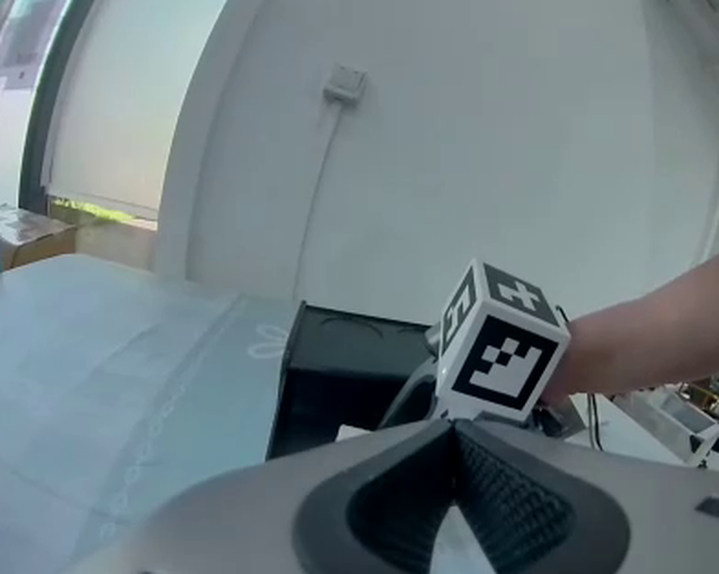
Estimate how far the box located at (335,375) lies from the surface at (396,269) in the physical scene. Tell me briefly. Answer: I get 514mm.
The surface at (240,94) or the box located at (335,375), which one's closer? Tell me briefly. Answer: It looks like the box located at (335,375) is nearer.
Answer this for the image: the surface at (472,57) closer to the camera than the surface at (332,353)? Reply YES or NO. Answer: NO
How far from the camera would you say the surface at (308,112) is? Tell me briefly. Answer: Roughly 637mm.
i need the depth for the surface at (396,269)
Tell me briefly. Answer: About 759mm from the camera.
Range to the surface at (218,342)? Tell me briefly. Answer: Roughly 400mm.
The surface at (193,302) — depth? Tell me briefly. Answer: About 512mm.
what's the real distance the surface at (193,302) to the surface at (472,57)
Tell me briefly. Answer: ~891mm
